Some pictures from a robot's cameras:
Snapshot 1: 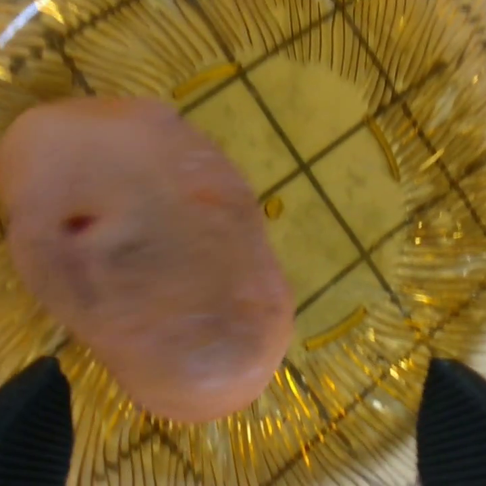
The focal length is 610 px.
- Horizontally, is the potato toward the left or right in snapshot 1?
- Left.
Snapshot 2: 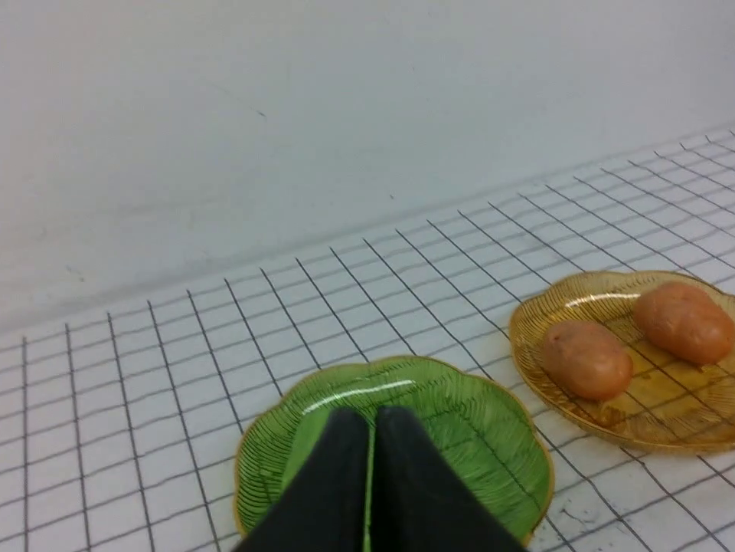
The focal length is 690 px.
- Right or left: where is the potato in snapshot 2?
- Right.
